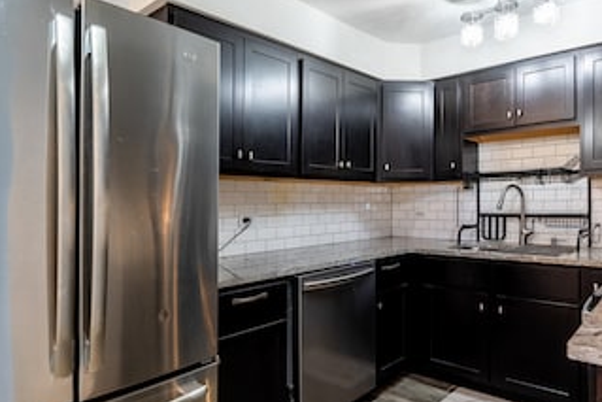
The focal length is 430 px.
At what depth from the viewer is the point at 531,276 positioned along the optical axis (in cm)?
238

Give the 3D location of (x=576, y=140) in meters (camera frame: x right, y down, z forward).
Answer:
(1.93, -0.42, 2.75)

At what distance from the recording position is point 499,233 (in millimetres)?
3086

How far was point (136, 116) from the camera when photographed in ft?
4.69

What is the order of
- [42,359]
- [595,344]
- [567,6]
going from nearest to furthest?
[595,344]
[42,359]
[567,6]

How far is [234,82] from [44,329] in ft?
4.93

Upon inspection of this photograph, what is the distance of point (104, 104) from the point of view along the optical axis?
1354 mm

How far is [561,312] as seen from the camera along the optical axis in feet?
7.41

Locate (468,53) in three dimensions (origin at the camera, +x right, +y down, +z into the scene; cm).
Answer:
(129, -110, 313)

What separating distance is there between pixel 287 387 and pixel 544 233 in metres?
2.04

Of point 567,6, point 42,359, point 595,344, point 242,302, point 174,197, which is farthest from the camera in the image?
point 567,6

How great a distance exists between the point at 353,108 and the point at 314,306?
1.44 meters

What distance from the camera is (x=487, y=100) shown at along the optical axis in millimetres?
2928

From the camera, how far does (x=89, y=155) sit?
4.37 ft

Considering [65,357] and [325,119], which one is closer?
[65,357]

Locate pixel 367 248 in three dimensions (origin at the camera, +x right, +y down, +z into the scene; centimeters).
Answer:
(51, 34, 307)

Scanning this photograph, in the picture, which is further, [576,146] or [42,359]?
[576,146]

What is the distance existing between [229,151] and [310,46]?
102 cm

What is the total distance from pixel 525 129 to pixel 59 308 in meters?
2.74

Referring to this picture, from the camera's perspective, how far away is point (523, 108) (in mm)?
2740

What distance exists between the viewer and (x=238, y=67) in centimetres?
239

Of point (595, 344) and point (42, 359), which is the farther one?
point (42, 359)

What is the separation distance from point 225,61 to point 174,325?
138 cm
